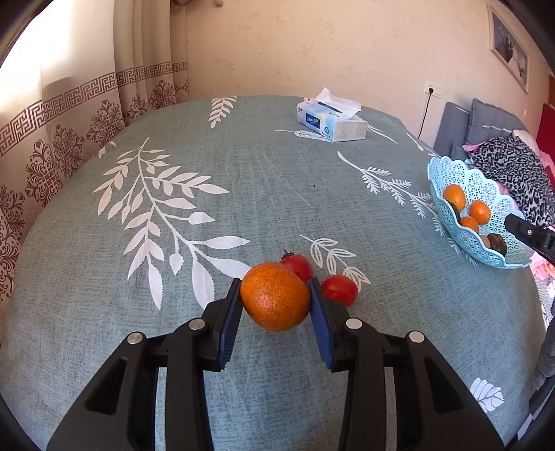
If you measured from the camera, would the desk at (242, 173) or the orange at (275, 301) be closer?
The orange.
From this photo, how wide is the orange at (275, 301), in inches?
1.5 inches.
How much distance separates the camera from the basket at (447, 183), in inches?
10.1 inches.
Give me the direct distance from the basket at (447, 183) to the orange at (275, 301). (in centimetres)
33.9 centimetres.
